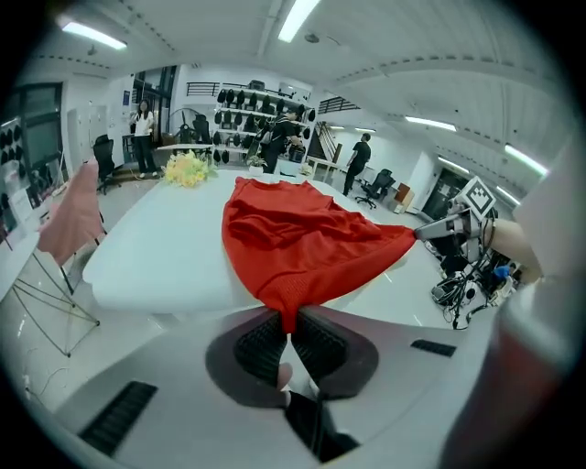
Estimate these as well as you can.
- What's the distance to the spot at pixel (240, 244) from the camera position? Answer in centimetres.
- The spot at pixel (240, 244) sits about 20.7 centimetres away.
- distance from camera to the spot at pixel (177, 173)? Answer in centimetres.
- Looks like 35.1 centimetres.
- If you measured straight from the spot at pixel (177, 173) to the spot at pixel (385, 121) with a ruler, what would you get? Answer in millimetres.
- Close to 5697 millimetres.
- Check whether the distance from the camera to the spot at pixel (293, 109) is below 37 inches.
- no
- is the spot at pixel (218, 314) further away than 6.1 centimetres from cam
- yes
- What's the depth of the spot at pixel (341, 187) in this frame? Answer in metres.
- Close to 4.351 metres.
